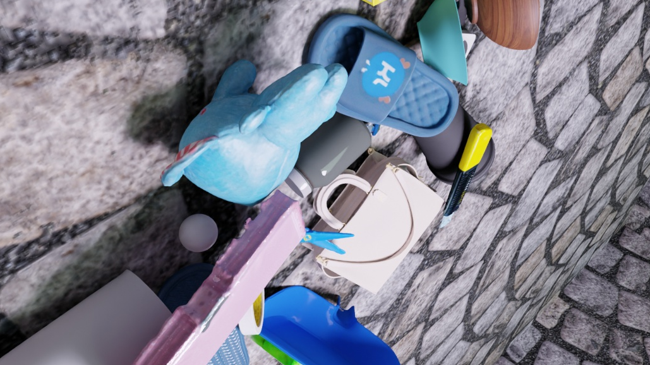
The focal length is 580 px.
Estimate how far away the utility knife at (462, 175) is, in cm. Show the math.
Edges: (485, 124), (441, 227)
Physical span across the line of sight ≈ 15.9 cm
Span in pixels = √((485 - 441)² + (227 - 124)²) = 112 px
Depth = focal length × physical span / span in pixels = 580 × 15.9 / 112 = 82.3 cm
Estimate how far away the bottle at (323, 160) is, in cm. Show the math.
Edges: (289, 187), (362, 122)
Physical span across the line of sight ≈ 11.5 cm
Span in pixels = √((362 - 289)² + (187 - 122)²) = 98 px
Depth = focal length × physical span / span in pixels = 580 × 11.5 / 98 = 68.1 cm
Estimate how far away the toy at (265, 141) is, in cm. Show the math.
Edges: (163, 185), (345, 70)
Physical span across the line of sight ≈ 19.7 cm
Span in pixels = √((345 - 163)² + (185 - 70)²) = 215 px
Depth = focal length × physical span / span in pixels = 580 × 19.7 / 215 = 53.1 cm
